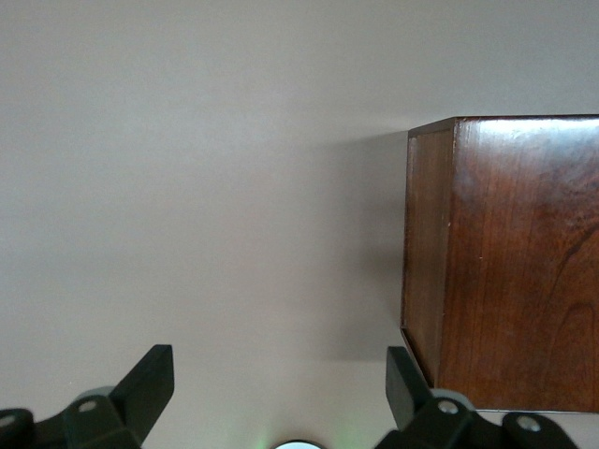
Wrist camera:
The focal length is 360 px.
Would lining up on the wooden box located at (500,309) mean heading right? Yes.
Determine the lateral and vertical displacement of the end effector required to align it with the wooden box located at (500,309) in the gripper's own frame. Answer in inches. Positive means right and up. [9.2, -2.0]
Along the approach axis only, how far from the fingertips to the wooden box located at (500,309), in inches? 9.5
